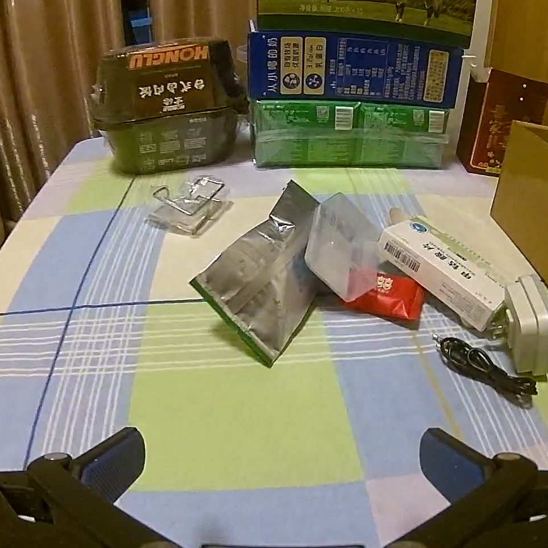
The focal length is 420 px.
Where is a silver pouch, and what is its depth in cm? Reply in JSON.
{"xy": [254, 292], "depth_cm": 30.0}
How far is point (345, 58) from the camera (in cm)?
42.9
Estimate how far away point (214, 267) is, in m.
0.293
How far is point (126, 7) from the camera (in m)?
1.019
